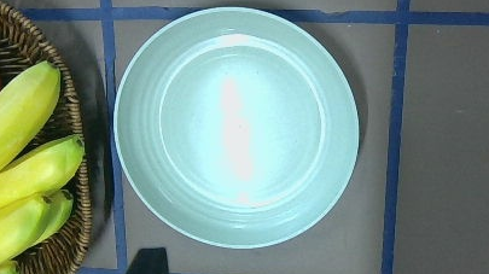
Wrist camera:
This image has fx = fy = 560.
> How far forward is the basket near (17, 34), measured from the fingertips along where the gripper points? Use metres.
0.301
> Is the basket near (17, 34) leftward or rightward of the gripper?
left
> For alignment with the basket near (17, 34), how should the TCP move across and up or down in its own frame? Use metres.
left: 0.241 and up: 0.046
